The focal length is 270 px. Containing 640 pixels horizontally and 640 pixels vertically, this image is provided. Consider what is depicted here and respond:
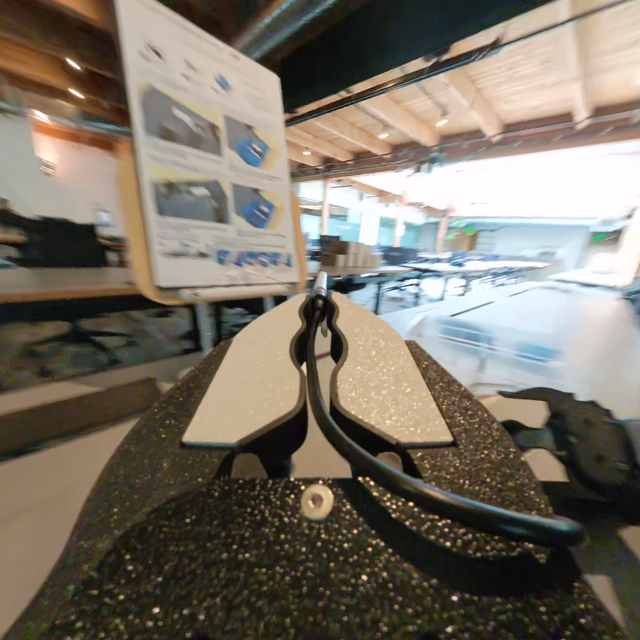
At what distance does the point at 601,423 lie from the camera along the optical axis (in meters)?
0.252

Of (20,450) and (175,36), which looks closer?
(20,450)

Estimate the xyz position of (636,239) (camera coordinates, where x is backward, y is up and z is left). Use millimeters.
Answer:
(-4565, 1363, -5380)

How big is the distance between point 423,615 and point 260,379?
57 millimetres

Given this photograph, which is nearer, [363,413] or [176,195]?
[363,413]

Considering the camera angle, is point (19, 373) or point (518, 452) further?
point (19, 373)

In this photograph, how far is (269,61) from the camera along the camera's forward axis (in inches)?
119.19

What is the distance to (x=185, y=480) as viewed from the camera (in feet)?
0.182

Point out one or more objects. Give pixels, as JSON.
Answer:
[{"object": "black usb cable", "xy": [348, 443]}]

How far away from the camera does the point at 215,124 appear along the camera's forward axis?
0.480 meters

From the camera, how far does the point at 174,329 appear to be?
280.6 cm

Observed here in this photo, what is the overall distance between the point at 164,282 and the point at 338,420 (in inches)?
17.65

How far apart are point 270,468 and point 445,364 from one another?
14.39 inches

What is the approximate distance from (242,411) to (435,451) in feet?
0.156

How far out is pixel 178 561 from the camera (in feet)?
0.137

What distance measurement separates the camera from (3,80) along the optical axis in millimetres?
4166

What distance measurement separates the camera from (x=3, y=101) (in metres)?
4.231

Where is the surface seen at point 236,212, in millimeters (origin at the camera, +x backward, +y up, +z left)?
(-511, 204, 158)
